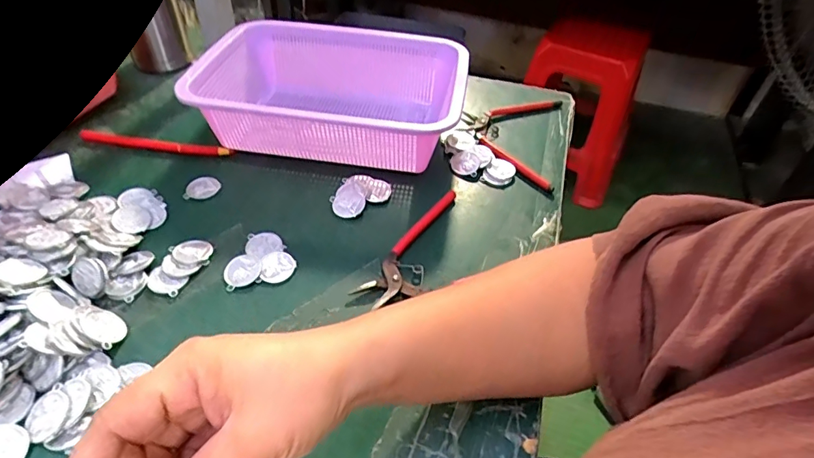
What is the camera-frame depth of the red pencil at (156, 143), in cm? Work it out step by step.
Edges: (79, 135), (233, 154)
Physical size across the line of sight ≈ 15.9 cm
Size in pixels = √((233 - 79)² + (154 - 135)²) = 155 px
Focal length ≈ 470 px
Depth = focal length · physical size / size in pixels = 470 · 15.9 / 155 = 48.2 cm
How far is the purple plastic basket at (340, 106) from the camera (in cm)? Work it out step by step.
Edges: (181, 74), (461, 110)
Physical size across the line of sight ≈ 30.1 cm
Size in pixels = √((461 - 181)² + (110 - 74)²) = 282 px
Depth = focal length · physical size / size in pixels = 470 · 30.1 / 282 = 50.2 cm
